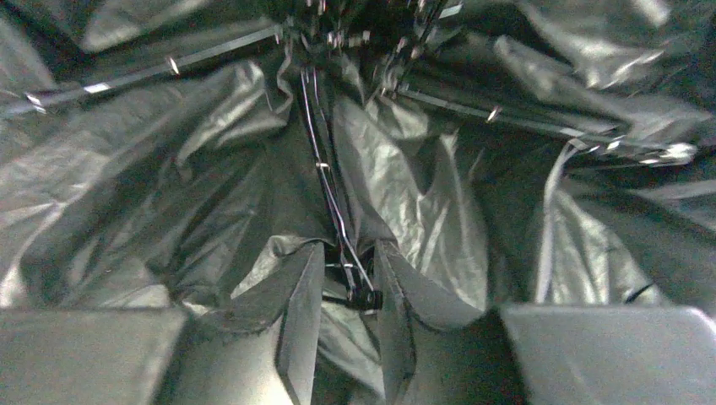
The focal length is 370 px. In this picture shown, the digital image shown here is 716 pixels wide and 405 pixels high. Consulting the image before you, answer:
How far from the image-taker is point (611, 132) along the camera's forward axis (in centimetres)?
17.1

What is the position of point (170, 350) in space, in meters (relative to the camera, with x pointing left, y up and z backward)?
(0.017, -0.014, -0.033)

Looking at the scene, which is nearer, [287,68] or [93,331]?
[93,331]

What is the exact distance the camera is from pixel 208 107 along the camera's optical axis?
0.170 meters

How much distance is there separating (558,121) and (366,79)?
94 mm

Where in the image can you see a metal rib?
(322, 175)

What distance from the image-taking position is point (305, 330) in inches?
3.70

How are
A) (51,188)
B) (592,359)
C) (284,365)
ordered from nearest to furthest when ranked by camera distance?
(592,359) → (284,365) → (51,188)

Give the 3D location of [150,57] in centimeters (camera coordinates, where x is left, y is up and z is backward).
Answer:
(9.0, 6.3, -15.9)

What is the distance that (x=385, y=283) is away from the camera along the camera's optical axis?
10.3 cm

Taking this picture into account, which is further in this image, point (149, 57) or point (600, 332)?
point (149, 57)

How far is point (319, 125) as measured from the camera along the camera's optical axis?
0.173 meters

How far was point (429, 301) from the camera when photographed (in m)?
0.083

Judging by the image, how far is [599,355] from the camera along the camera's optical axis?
0.031m

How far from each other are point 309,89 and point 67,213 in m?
0.117

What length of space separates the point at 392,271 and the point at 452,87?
0.377 feet

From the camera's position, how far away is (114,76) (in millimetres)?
155

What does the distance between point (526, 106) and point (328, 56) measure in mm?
98
